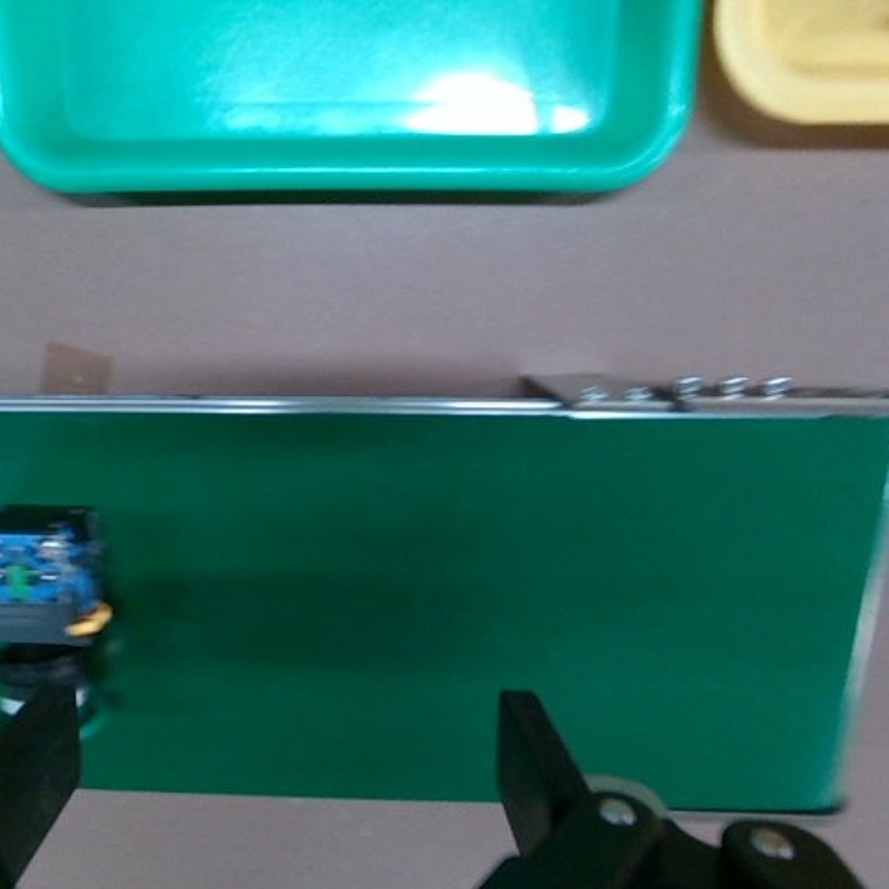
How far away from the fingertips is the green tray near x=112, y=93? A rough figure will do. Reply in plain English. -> The straight-line distance between the gripper tips and the green tray near x=112, y=93 is 24 centimetres.
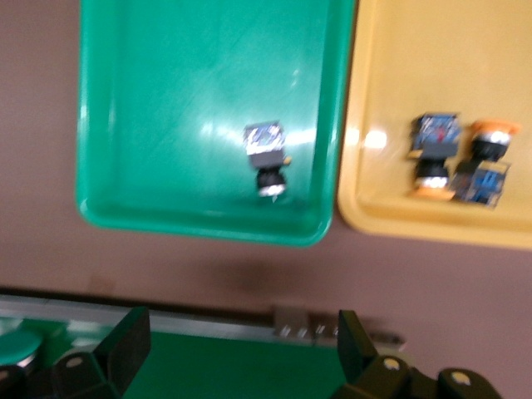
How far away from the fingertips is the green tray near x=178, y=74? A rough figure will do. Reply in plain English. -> The straight-line distance between the gripper tips and the green tray near x=178, y=74 is 26 centimetres.
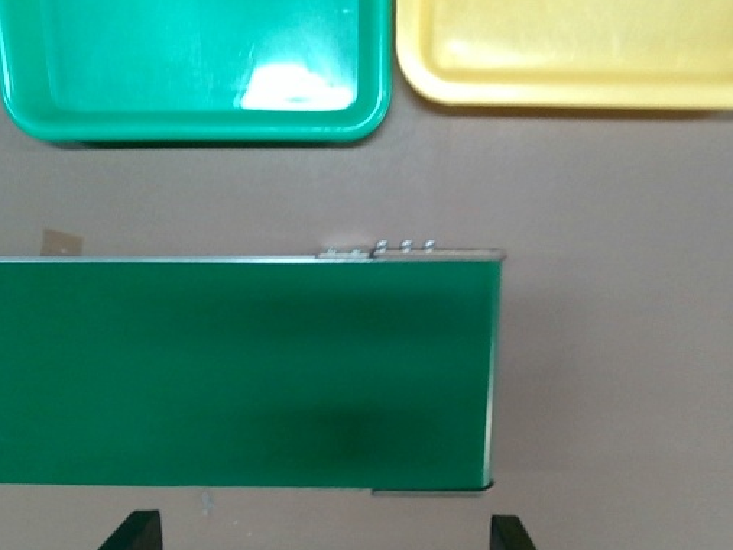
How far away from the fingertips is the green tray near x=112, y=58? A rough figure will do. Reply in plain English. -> The straight-line distance between the gripper tips and the green tray near x=112, y=58 is 36 centimetres.
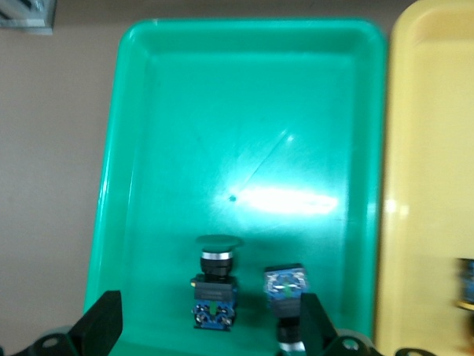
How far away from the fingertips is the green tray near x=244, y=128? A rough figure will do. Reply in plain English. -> The straight-line distance between the gripper tips and the green tray near x=244, y=128 is 18 centimetres.
